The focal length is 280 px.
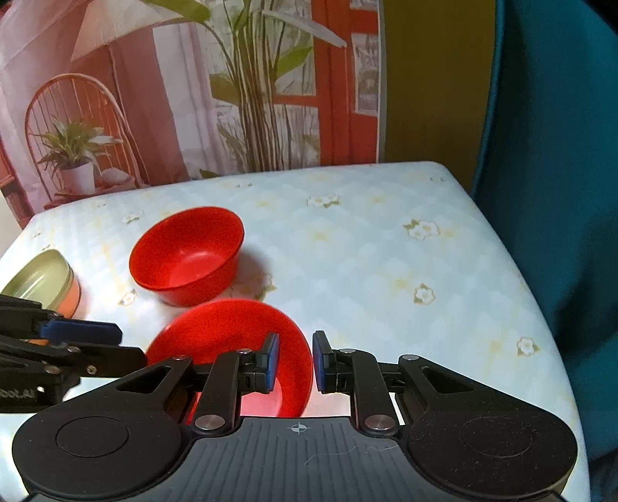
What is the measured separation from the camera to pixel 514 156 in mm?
303

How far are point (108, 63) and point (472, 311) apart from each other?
729mm

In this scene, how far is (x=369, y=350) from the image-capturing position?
0.22 metres

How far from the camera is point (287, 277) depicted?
0.954 feet

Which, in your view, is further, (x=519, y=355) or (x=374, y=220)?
(x=374, y=220)

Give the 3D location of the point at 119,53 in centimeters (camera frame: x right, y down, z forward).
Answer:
(-34.5, -42.9, 36.7)

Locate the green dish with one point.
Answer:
(38, 272)

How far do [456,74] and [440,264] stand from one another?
374mm

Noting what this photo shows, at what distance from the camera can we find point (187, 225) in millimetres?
308

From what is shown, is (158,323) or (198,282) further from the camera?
(158,323)

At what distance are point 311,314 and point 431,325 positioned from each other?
0.357 feet

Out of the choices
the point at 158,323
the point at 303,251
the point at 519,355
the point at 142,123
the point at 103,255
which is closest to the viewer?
the point at 519,355

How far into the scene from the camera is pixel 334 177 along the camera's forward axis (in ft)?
1.45

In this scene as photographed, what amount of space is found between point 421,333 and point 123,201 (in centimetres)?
54.4

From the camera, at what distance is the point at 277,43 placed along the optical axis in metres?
0.37

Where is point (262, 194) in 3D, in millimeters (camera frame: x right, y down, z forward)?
(-47, -114, 419)

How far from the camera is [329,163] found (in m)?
0.52

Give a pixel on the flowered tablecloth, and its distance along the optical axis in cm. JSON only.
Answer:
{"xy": [367, 247], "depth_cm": 31.1}

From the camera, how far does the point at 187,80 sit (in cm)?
42.4
